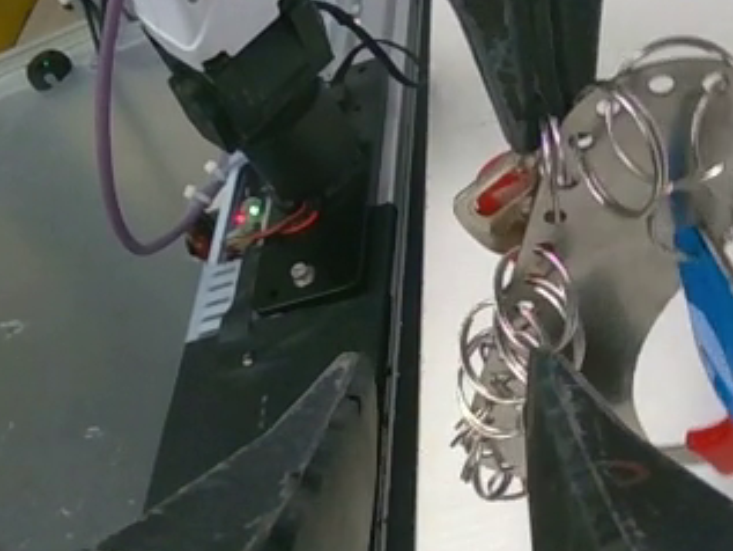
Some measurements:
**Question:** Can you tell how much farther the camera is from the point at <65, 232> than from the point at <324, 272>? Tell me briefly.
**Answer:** 17.0 cm.

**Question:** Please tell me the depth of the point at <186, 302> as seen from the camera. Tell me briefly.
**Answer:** Close to 61.3 cm.

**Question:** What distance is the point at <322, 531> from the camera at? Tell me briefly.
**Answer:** Approximately 8.6 cm.

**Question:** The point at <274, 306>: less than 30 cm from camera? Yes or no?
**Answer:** No.

